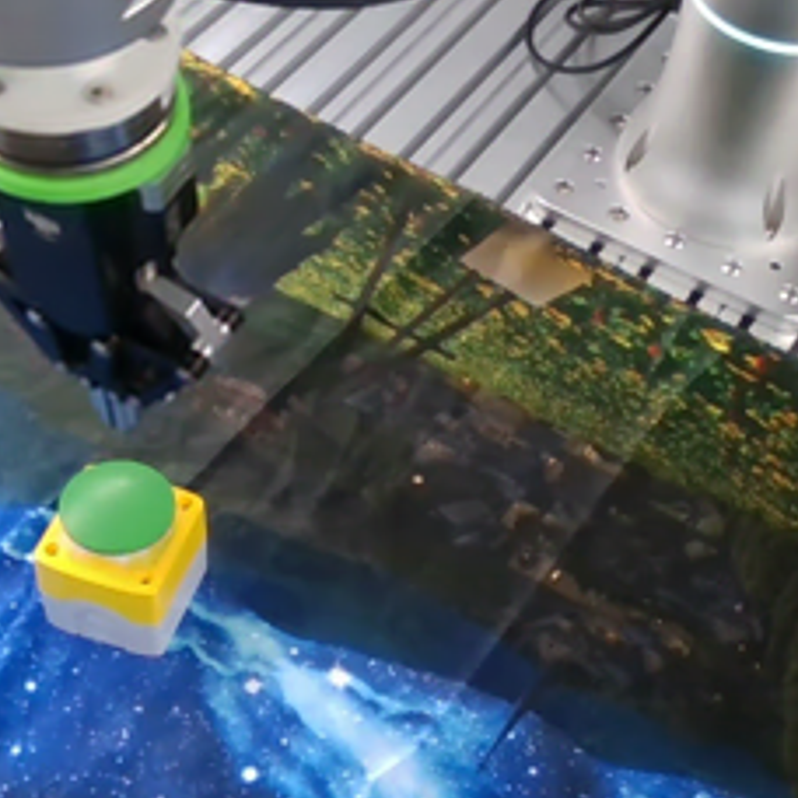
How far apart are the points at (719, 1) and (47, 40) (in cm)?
61.3
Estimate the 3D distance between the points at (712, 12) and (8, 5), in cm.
63.2
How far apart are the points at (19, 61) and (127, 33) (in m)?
0.035
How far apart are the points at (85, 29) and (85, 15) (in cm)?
0.6
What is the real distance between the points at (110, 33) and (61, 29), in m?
0.016
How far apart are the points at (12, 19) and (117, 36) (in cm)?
3.4
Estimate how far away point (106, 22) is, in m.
0.504
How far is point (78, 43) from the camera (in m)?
0.504
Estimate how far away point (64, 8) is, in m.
0.491
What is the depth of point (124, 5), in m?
0.503
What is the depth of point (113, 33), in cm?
50.8
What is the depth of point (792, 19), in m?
0.995
